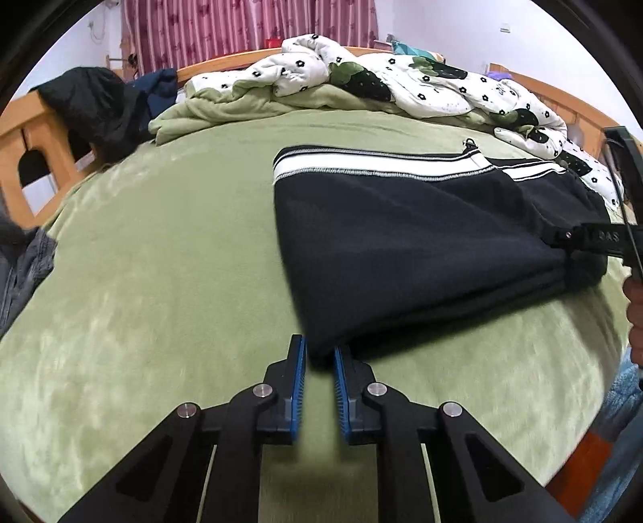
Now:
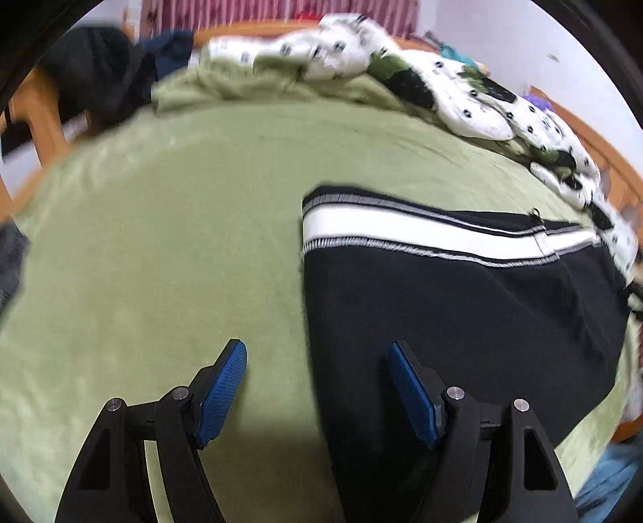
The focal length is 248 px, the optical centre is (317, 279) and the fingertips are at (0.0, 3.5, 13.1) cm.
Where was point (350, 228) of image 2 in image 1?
[301, 164]
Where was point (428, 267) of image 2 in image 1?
[373, 185]
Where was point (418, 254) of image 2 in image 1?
[356, 174]
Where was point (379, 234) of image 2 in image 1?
[323, 166]
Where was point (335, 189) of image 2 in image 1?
[292, 148]
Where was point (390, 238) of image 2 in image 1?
[332, 167]
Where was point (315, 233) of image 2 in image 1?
[278, 171]
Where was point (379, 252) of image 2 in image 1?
[325, 175]
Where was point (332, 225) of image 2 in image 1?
[289, 165]
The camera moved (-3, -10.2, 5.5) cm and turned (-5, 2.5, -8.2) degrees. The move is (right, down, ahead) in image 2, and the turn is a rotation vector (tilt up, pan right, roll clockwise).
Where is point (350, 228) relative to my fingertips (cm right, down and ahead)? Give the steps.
Match in image 1: (301, 164)
Lens distortion: too large to triangulate
Depth by eye ≈ 16.4 cm
Right of the camera = (x − centre x) × depth ÷ focal length = (350 − 317) × 16.4 ÷ 248 = 2.2 cm
Down from the camera = (y − centre y) × depth ÷ focal length = (228 − 279) × 16.4 ÷ 248 = -3.4 cm
From the fingertips = (right, down, depth) − fingertips = (2.2, -3.4, 16.4) − (0.0, 3.5, 13.1) = (2.2, -6.9, 3.3) cm
If I closed now, would that point be between the fingertips? no
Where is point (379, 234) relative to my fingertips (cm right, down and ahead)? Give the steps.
Match in image 1: (323, 166)
Lens distortion: too large to triangulate
Depth by eye ≈ 16.6 cm
Right of the camera ≈ 4.3 cm
Down from the camera ≈ -3.1 cm
From the fingertips = (right, down, depth) − fingertips = (4.3, -3.1, 16.6) − (0.0, 3.5, 13.1) = (4.3, -6.6, 3.5) cm
If I closed now, would that point be between the fingertips? no
